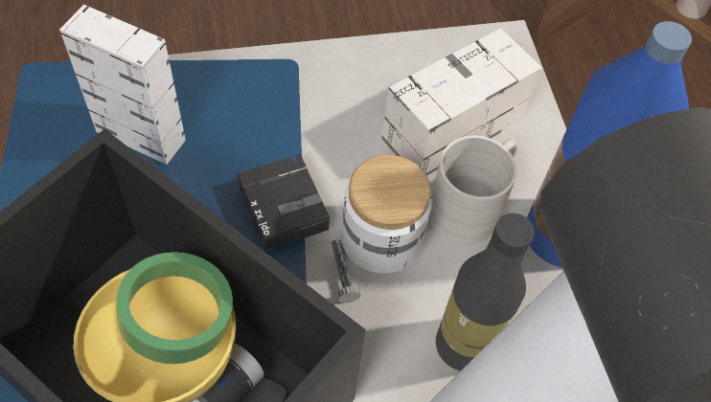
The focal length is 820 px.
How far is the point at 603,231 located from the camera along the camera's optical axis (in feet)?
0.878

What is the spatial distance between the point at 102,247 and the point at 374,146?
0.323 m

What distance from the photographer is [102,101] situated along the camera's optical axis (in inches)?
34.45

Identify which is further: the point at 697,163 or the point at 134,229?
the point at 134,229

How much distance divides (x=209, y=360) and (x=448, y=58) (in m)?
0.413

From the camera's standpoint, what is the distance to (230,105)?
970 mm

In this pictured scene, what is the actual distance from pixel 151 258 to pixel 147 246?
0.167 m

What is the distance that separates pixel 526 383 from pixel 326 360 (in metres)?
0.323

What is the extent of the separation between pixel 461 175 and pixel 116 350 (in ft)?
1.339

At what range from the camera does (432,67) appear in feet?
2.935

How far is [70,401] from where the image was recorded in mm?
772

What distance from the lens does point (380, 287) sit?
85.7 centimetres

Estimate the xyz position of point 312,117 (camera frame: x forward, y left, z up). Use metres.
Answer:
(0.970, 0.050, 0.099)

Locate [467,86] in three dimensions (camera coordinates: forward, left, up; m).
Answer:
(0.883, -0.120, 0.123)

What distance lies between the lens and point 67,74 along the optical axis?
0.982 metres

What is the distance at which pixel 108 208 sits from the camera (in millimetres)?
796

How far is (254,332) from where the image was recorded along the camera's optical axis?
2.684ft

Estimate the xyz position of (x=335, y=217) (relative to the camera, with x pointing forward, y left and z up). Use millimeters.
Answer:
(899, 21, -18)

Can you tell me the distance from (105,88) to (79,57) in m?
0.041
